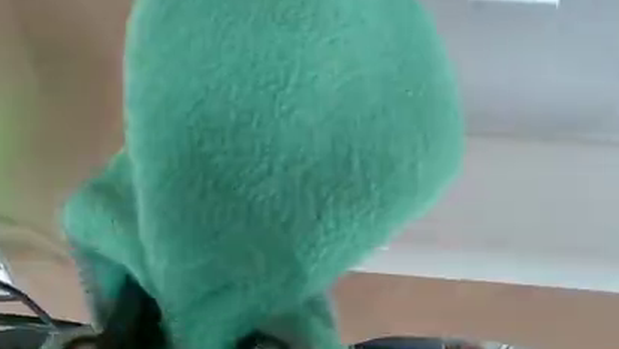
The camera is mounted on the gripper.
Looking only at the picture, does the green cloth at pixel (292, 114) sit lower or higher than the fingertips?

higher

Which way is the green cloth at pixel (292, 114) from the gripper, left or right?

right

